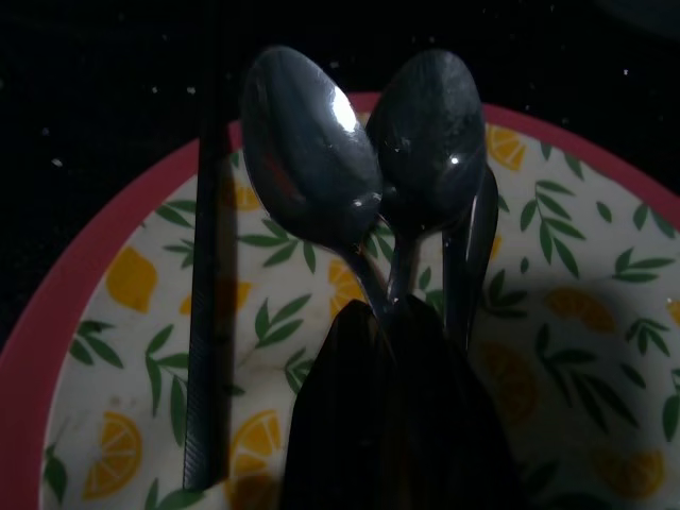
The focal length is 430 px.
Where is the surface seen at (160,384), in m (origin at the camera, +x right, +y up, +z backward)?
(-0.045, -0.032, -0.107)

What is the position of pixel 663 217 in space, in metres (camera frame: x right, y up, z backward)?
(0.106, 0.012, -0.142)

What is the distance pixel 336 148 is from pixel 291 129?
0.013 metres

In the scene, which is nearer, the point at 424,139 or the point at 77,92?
the point at 424,139

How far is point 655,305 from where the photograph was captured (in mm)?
130

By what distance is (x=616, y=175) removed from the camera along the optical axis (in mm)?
151

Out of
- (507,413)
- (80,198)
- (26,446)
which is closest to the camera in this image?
(26,446)

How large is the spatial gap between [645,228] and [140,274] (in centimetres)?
15.7

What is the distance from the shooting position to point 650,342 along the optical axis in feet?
0.414

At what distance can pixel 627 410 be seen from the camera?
11.8 cm

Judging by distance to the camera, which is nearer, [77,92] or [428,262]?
[428,262]

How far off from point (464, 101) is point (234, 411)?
101 millimetres

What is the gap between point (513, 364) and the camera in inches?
4.85

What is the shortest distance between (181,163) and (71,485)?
92 mm

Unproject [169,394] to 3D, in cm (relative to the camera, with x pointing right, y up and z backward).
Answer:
(-4.3, -3.5, -10.6)

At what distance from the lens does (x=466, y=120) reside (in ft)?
0.382

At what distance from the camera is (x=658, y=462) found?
0.368 feet

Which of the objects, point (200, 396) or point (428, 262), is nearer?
point (200, 396)

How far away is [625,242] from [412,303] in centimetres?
8.7

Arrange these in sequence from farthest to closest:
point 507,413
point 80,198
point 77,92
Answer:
point 77,92 → point 80,198 → point 507,413

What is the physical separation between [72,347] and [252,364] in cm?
4.5

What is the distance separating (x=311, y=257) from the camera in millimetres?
131

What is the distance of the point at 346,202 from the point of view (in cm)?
11.5
